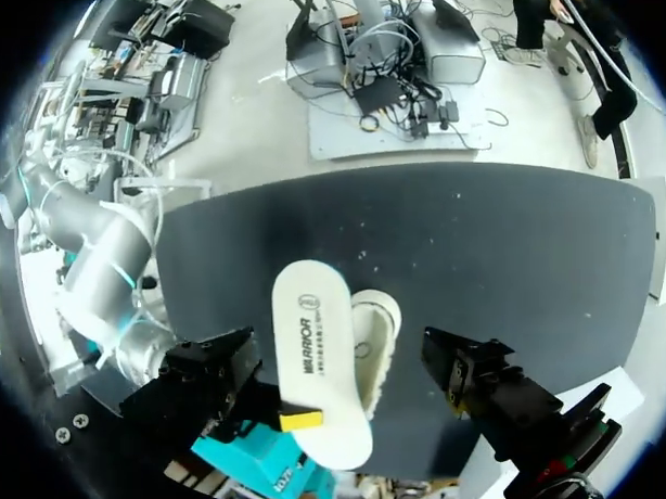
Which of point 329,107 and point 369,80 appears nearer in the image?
point 369,80

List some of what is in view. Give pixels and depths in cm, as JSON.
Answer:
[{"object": "insole", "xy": [316, 367], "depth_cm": 16.9}, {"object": "shoe", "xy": [376, 328], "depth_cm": 25.5}]

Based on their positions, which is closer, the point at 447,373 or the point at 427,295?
the point at 447,373

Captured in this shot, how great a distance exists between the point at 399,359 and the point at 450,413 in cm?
15.8

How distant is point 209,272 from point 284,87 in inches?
46.17

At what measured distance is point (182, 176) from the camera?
1454mm

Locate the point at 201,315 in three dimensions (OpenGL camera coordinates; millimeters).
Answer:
(-296, -144, -437)

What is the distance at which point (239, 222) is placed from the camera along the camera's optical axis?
35.4 centimetres

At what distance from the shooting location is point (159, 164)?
157.9cm

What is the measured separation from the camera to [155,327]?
23.2 centimetres

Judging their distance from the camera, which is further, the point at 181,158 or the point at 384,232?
the point at 181,158

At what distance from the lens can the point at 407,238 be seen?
0.872ft

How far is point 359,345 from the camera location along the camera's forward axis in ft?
0.970

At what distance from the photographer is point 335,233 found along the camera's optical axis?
297mm

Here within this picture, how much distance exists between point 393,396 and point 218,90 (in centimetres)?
193.7

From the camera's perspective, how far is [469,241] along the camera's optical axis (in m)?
0.239

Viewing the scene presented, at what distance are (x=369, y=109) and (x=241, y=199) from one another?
0.758 meters

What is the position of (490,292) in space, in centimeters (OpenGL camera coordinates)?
(19.8, -5.3, -23.6)
